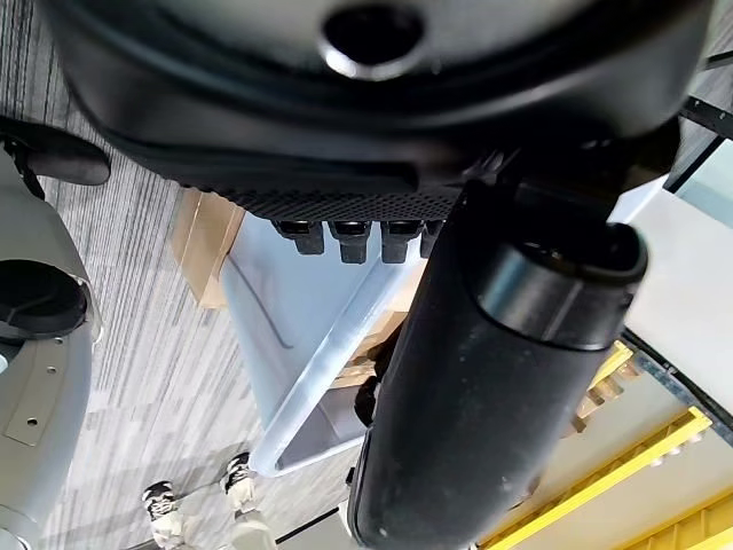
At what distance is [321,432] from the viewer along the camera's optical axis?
471 mm

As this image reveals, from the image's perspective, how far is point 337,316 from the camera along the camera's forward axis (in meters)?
0.316

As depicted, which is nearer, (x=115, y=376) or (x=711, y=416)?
(x=115, y=376)

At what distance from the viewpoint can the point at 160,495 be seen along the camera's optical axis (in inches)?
49.29

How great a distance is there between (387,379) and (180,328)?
34.15 inches

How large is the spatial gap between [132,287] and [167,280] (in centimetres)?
6.0

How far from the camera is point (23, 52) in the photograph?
0.391 m

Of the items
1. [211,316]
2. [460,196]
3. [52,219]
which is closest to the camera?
[460,196]

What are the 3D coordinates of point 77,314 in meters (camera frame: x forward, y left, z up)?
(0.294, 0.262, -0.022)

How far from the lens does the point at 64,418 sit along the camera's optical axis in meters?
0.264

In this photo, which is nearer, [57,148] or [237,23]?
[237,23]

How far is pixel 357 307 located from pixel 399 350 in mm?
214

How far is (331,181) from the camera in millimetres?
62

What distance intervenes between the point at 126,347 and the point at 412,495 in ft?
2.939

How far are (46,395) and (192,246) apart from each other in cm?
40.8

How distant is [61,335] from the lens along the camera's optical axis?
283 mm

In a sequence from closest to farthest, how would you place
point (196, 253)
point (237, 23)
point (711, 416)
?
point (237, 23)
point (196, 253)
point (711, 416)

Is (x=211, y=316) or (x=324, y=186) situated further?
(x=211, y=316)

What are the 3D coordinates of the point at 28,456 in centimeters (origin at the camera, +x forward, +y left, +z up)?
(23.2, 24.4, -11.5)

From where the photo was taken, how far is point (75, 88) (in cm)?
4.9

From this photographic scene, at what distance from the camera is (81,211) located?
0.540m

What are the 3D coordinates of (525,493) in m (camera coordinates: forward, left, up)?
(0.080, -0.033, -0.047)

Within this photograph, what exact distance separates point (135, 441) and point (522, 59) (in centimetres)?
131.6
